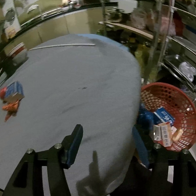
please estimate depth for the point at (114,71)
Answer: Depth: 28 cm.
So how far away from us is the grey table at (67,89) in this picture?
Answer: The grey table at (67,89) sits about 26 cm away.
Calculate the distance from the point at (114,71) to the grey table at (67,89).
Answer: Roughly 14 cm in a straight line.
